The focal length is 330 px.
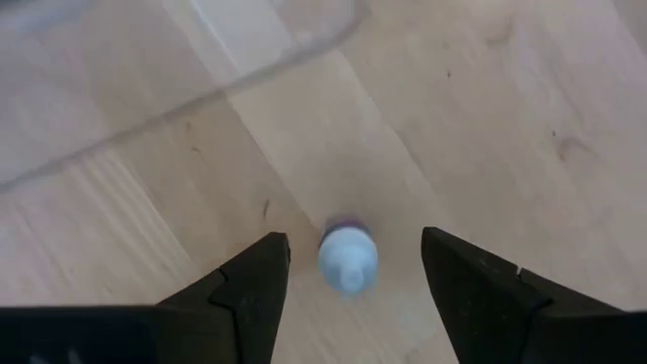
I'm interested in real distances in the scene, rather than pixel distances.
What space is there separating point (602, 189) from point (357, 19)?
12.2 cm

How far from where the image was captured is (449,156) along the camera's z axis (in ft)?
0.440

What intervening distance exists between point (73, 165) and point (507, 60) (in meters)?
0.185

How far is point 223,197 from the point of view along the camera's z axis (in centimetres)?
13.4

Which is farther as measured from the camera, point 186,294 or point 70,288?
point 70,288

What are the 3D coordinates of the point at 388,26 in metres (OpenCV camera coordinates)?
(0.027, -0.064, 0.133)

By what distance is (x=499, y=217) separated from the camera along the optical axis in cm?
13.4

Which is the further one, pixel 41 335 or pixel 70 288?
pixel 70 288

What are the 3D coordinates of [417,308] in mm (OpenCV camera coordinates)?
(38, 52, 133)

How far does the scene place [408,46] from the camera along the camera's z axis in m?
0.133

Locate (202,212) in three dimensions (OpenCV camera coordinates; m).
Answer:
(-0.050, 0.012, 0.134)

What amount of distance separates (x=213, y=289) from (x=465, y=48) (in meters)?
0.130

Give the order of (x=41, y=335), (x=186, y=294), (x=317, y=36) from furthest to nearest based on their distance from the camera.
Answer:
(x=317, y=36)
(x=186, y=294)
(x=41, y=335)

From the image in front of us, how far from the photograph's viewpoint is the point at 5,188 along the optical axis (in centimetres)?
13.5

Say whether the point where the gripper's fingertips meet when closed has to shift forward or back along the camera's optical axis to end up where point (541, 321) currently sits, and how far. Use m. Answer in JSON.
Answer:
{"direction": "back", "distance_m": 0.054}

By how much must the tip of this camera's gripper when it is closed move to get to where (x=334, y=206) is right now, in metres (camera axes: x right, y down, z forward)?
(-0.006, -0.009, 0.024)

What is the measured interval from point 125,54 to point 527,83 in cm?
16.7

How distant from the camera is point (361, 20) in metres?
0.133

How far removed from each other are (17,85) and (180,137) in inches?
2.88

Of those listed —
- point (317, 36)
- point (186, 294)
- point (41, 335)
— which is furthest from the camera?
point (317, 36)

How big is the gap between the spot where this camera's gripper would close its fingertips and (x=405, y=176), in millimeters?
39

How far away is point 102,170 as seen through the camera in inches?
5.29

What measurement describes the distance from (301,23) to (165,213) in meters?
0.096

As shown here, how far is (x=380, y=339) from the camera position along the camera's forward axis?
0.134m

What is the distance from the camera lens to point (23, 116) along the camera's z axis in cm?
13.6

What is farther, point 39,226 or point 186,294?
point 39,226

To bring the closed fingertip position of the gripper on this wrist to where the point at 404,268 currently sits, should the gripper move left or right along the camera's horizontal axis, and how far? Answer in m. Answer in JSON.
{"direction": "right", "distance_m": 0.023}
